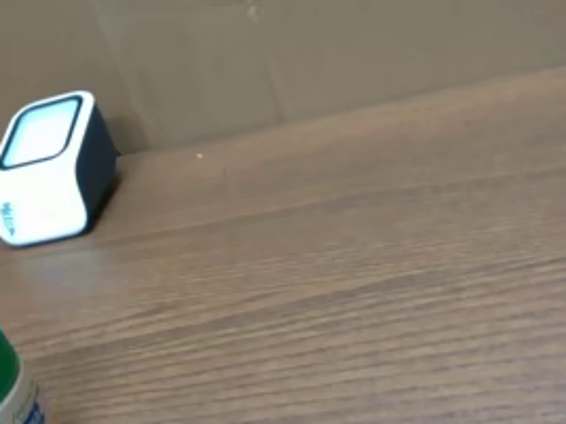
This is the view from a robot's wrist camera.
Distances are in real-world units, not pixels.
Query: Compute the norm of the vector from the spot at (203, 165) to the spot at (486, 222).
Result: approx. 28.3 centimetres
Query: I'm checking: the spot at (131, 13) further than 30 centimetres from the camera?
Result: yes
Query: Tell me the distance between the spot at (520, 296) and the spot at (404, 216).
Result: approx. 11.1 centimetres
Query: Are the camera and the spot at (330, 51) separated by more than 30 centimetres?
Result: yes
Query: How do the spot at (404, 216) and the spot at (298, 3) compare, which is closer to the camera?
Result: the spot at (404, 216)
Query: Depth to the spot at (203, 165), please.
Result: approx. 62.5 centimetres
